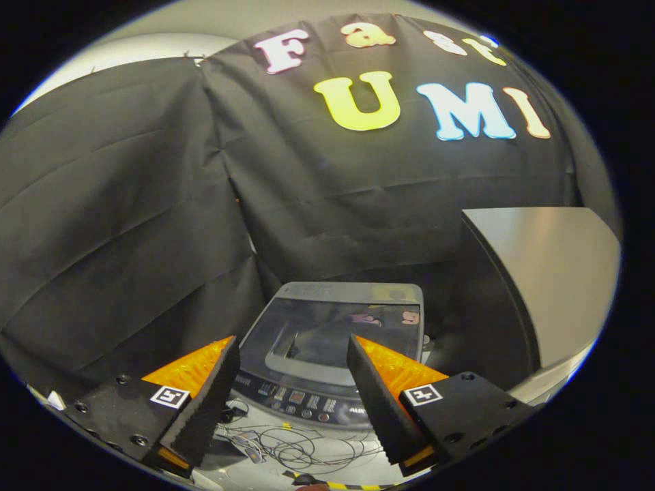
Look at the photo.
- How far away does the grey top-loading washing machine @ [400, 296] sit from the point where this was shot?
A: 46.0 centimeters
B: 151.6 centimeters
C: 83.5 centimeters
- A
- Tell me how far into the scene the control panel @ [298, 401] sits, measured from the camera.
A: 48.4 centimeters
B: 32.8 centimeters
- B
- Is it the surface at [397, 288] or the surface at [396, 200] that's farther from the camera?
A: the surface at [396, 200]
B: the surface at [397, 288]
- A
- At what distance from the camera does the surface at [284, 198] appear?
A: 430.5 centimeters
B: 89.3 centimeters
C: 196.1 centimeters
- B
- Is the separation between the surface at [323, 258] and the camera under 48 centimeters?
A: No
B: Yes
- A
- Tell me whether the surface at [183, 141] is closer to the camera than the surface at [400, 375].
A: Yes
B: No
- B
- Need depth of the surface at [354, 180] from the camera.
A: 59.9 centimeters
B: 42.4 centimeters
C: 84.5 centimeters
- C
